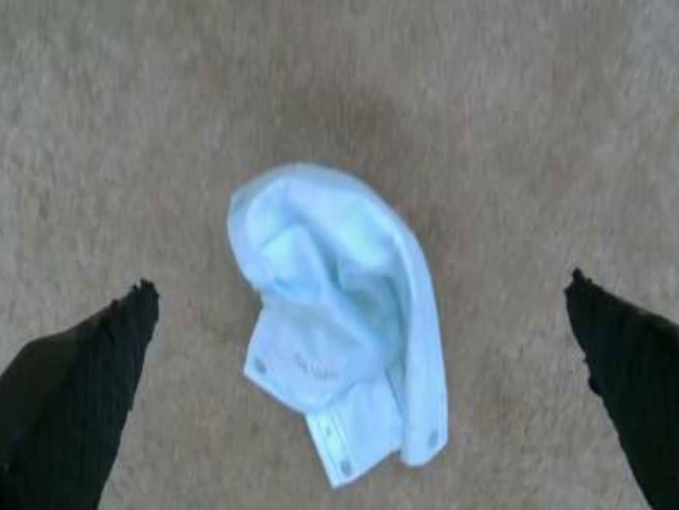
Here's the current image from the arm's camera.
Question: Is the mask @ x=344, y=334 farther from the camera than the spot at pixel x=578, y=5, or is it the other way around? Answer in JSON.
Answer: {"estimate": "spot at pixel x=578, y=5"}

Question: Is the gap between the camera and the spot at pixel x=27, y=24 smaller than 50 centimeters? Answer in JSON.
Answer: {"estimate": true}

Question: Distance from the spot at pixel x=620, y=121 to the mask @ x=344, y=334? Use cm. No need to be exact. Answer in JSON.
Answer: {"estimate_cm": 17}

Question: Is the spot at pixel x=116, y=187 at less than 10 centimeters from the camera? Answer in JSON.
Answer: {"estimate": false}

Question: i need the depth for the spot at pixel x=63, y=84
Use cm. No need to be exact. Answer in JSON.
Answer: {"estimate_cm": 24}

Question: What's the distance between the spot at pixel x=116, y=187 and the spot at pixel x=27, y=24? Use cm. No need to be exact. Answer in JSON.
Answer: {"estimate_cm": 7}

